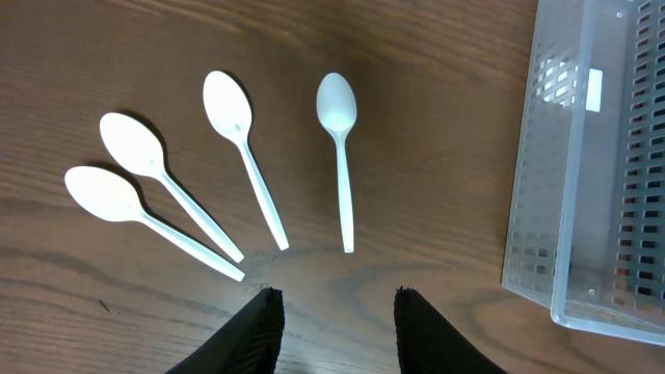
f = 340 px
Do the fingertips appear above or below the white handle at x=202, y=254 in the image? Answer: Below.
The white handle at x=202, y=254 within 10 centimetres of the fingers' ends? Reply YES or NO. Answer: NO.
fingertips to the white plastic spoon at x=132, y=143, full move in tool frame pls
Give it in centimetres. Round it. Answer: Left by 18 centimetres, down by 2 centimetres and forward by 21 centimetres.
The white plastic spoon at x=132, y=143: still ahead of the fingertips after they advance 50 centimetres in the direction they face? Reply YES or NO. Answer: NO.
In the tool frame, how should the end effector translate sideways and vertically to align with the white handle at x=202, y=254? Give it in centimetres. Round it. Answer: Left by 12 centimetres and down by 11 centimetres.
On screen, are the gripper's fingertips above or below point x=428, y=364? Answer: Above.
